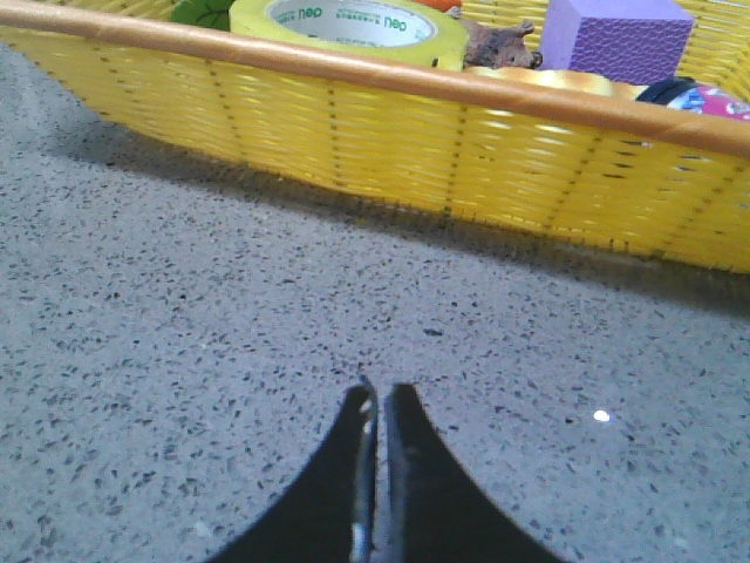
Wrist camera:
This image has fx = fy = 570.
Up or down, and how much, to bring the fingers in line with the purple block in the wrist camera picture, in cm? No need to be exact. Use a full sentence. In the gripper frame, the vertical correction needed to align with the purple block is 8 cm up.
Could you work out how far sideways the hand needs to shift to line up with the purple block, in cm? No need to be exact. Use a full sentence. The left-right offset of the purple block with respect to the end effector is 13 cm to the right.
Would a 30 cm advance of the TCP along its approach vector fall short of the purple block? no
